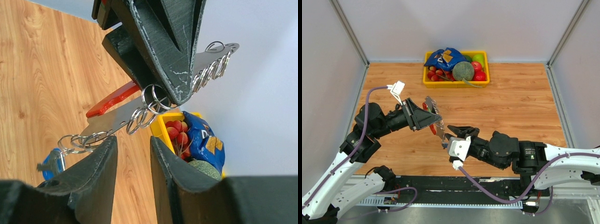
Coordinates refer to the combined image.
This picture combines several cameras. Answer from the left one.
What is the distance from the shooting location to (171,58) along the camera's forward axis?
15.0 centimetres

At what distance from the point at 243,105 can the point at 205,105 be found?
0.460ft

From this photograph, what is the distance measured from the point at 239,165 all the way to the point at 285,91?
278 mm

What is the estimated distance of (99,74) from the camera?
0.668 m

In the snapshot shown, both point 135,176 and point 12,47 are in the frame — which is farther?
point 135,176

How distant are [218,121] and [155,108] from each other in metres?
0.703

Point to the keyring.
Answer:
[117,120]

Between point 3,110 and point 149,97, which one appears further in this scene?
point 3,110

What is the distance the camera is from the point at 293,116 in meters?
0.675

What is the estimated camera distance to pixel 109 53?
19.1 cm

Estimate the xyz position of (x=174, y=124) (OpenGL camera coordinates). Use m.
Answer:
(0.083, -0.043, -0.724)

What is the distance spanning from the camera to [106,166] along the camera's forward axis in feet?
0.334

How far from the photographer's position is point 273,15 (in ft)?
2.335

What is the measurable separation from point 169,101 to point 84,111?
453 millimetres

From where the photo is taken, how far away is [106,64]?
0.705m

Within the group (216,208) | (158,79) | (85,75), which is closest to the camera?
(216,208)

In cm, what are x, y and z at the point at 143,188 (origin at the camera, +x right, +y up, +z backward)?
(-1.6, -20.8, -60.4)

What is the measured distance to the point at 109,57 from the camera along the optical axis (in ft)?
2.406
